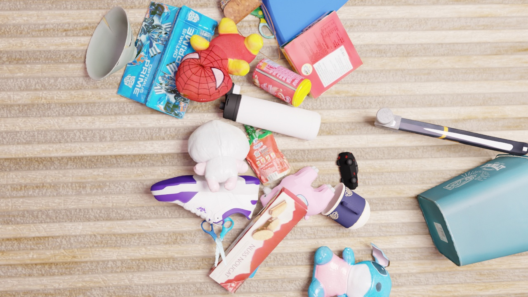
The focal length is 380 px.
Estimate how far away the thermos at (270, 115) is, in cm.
88.0
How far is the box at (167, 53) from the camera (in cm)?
87.1
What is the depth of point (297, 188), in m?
0.850
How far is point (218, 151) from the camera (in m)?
0.782
